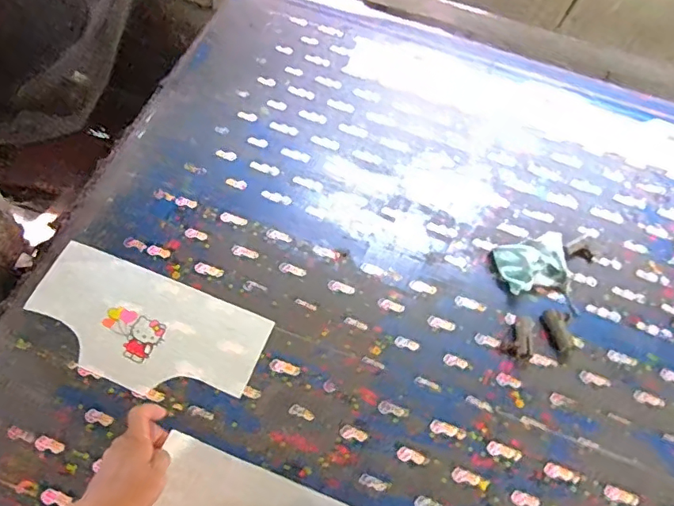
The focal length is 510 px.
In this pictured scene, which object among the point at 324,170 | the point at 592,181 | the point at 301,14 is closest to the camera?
the point at 324,170

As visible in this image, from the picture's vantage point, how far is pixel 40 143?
6.248ft

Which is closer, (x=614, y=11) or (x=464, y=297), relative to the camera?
(x=464, y=297)

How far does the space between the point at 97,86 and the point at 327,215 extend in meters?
1.561

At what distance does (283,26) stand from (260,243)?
1.733 ft

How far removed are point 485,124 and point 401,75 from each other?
18.6cm

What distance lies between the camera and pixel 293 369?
0.678 metres

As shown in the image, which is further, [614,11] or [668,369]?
[614,11]

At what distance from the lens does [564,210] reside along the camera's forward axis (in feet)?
3.123

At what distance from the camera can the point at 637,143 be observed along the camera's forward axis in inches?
42.62

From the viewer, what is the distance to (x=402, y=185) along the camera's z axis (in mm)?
909

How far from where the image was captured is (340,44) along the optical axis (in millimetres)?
1084

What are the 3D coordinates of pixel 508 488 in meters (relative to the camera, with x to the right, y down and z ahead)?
(0.210, 0.297, 0.659)

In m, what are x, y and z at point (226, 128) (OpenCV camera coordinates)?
(-0.198, -0.213, 0.896)

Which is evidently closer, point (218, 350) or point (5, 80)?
point (218, 350)

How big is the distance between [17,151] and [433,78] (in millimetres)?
1579

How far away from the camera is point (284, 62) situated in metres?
1.024

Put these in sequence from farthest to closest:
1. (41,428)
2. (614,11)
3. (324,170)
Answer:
(614,11) → (324,170) → (41,428)

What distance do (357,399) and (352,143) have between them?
0.462 m

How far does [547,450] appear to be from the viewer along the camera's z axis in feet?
2.286

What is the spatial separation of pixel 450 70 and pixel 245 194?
1.749 ft

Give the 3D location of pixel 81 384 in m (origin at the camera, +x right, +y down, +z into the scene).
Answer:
(-0.326, 0.167, 0.597)

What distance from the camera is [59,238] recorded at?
0.721 metres
